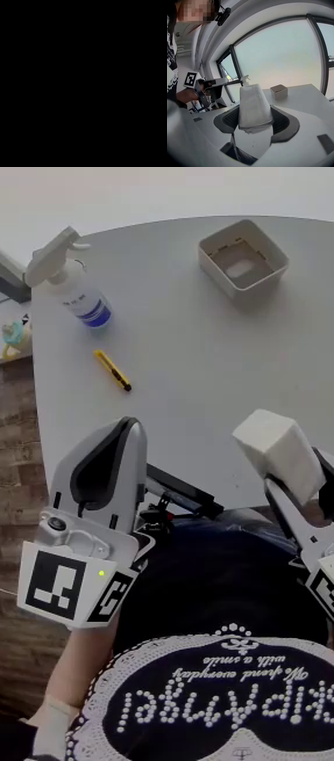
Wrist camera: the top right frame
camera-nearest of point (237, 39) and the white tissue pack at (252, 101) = the white tissue pack at (252, 101)
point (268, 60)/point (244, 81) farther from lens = point (268, 60)
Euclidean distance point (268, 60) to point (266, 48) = 20.7 centimeters
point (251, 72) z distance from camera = 103.9 centimeters
